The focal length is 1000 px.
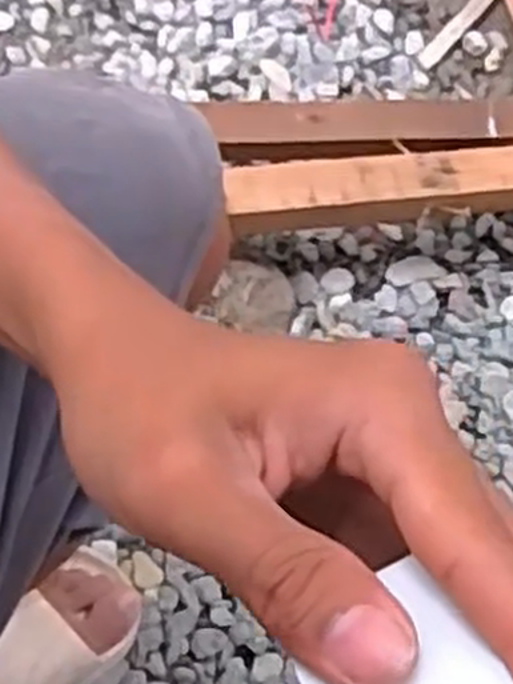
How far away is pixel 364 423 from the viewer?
0.197m

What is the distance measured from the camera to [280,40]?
103.2cm

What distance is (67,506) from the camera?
17.23 inches

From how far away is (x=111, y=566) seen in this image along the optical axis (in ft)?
2.385

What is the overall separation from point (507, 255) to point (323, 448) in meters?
0.776

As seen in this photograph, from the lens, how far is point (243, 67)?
1.016 m

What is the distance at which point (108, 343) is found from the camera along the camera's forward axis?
23.3 cm

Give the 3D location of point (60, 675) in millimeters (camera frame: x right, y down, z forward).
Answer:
(-129, 219, 647)

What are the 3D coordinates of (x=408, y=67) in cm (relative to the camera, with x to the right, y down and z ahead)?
(15.2, -26.2, 102.9)

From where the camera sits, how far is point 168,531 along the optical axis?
0.639 feet

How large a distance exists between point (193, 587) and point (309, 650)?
58.0 centimetres

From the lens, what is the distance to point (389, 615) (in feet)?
0.596

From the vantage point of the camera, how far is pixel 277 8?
1065 mm

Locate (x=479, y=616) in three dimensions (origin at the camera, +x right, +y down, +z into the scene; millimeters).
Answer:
(41, 51, 179)
